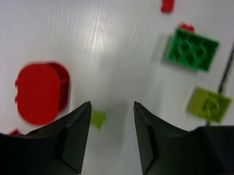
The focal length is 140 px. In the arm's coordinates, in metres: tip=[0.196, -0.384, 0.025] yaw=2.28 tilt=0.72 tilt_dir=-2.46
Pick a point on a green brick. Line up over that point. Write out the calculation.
Green brick: pixel (192, 49)
Going straight down, the gripper lands at: (112, 101)
Gap right in the image: about 0.081 m
Gap up in the image: about 0.056 m
Image right, in the arm's axes = (cos(yaw), sin(yaw)) = (cos(2.28), sin(2.28)) = (-0.651, 0.759)
Image up, in the arm's axes = (-sin(yaw), cos(yaw)) = (-0.759, -0.651)
Move = gap right * image right + gap up * image up = 0.081 * (-0.651, 0.759) + 0.056 * (-0.759, -0.651) = (-0.095, 0.025) m
New position = tip + move = (0.196, -0.384) + (-0.095, 0.025) = (0.101, -0.359) m
Length of the move = sqrt((-0.095)^2 + 0.025^2) = 0.098 m
Lined up before moving (within 0.02 m)? 0.098 >= 0.02, so no
